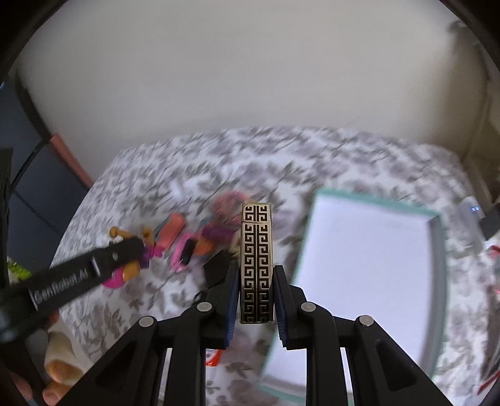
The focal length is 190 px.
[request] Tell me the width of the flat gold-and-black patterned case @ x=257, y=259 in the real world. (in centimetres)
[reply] 2.0 cm
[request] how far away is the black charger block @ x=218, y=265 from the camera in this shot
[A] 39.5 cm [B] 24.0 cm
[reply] [B] 24.0 cm
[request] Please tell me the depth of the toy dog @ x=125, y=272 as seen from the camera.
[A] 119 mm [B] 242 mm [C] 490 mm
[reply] [A] 119 mm
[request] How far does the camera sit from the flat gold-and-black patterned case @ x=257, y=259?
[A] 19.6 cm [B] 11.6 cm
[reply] [B] 11.6 cm
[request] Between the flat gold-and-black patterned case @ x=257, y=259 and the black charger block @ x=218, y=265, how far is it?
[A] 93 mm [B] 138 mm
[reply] [B] 138 mm
